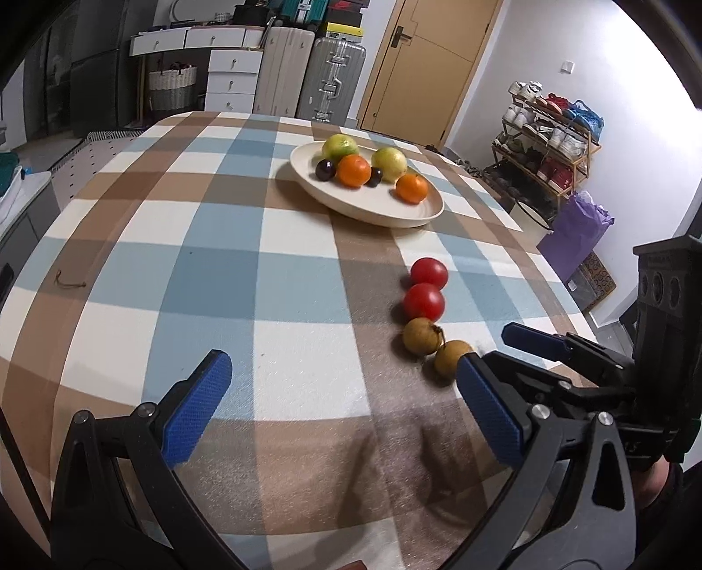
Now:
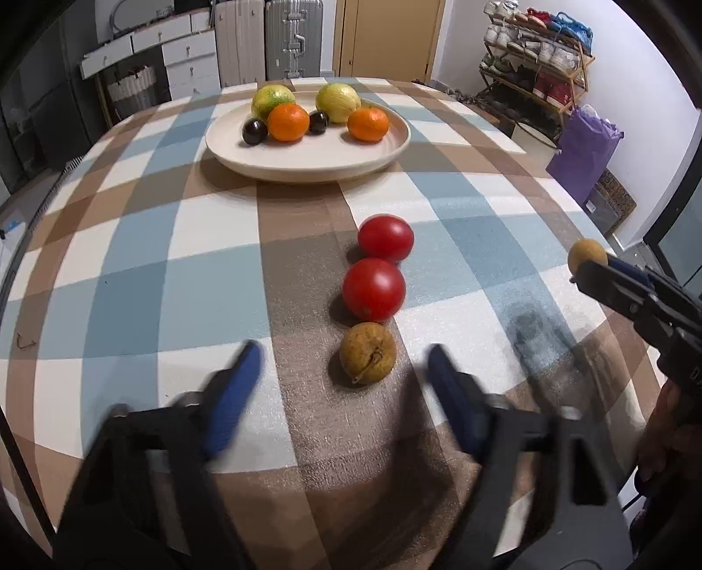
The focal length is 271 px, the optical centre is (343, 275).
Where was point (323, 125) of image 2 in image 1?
[377, 180]
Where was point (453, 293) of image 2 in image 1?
[466, 320]
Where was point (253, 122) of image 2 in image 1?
[326, 161]
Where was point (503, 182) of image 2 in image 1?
[502, 252]
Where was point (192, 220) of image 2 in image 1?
[277, 226]
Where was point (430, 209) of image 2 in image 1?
[452, 262]
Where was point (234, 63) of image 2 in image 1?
[271, 89]
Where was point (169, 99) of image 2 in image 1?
[203, 104]
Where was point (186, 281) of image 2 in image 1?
[278, 271]
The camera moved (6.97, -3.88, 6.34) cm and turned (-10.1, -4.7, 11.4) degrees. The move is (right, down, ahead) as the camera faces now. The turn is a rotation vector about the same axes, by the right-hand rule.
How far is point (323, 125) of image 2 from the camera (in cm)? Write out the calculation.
Same point in image 1: (377, 180)
Lens distortion: too large to triangulate
Estimated depth ≈ 28.6 cm
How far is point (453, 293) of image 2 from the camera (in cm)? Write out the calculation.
Same point in image 1: (466, 320)
Lens distortion: too large to triangulate
Estimated depth ≈ 17.9 cm
